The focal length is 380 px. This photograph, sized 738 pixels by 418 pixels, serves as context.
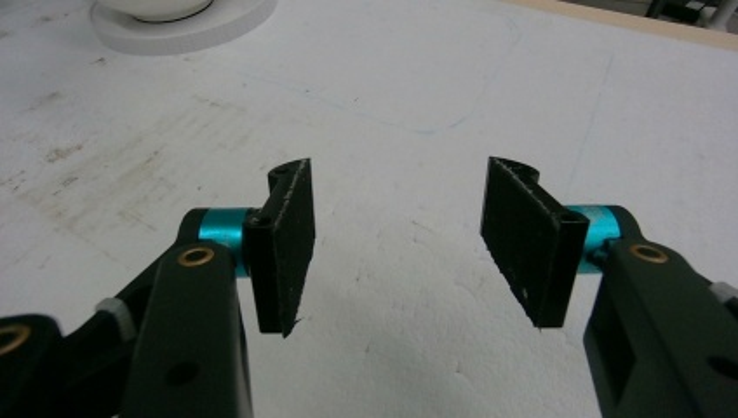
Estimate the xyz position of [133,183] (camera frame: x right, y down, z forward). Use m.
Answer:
(-0.140, -0.015, 0.224)

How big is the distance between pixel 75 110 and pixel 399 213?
251 millimetres

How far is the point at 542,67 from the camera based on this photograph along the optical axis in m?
0.281

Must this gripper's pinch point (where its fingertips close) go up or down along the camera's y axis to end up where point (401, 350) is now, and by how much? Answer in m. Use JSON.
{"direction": "down", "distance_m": 0.053}

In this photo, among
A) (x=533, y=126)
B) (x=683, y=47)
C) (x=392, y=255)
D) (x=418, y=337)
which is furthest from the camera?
(x=683, y=47)

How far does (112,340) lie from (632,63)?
0.348 meters

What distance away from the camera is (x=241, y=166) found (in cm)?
22.9

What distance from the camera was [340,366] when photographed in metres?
0.155

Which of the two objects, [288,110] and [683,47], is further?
[683,47]

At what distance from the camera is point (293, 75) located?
0.943ft

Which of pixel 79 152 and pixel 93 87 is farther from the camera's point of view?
pixel 93 87

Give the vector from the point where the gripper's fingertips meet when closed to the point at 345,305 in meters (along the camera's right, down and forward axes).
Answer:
(-0.019, 0.037, 0.059)

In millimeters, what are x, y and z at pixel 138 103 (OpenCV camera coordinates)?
(-168, -76, 274)

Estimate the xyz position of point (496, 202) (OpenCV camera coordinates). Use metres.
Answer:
(0.036, -0.002, 0.107)

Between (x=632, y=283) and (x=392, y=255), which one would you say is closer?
(x=632, y=283)

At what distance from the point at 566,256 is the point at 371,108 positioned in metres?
0.200

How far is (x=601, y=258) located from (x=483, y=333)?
0.292 feet

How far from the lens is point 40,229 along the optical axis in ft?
0.676

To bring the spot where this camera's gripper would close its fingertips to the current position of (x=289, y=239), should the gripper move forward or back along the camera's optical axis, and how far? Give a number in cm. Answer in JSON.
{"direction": "back", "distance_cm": 2.5}

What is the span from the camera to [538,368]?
15.1 cm

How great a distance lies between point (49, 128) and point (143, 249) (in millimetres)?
147

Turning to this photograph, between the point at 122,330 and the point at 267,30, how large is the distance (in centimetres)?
32.3

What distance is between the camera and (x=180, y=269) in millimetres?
69

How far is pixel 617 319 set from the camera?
72mm

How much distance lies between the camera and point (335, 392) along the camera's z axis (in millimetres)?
149

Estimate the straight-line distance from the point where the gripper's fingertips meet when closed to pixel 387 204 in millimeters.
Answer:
94

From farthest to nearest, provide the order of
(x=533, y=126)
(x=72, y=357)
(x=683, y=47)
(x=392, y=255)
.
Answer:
1. (x=683, y=47)
2. (x=533, y=126)
3. (x=392, y=255)
4. (x=72, y=357)
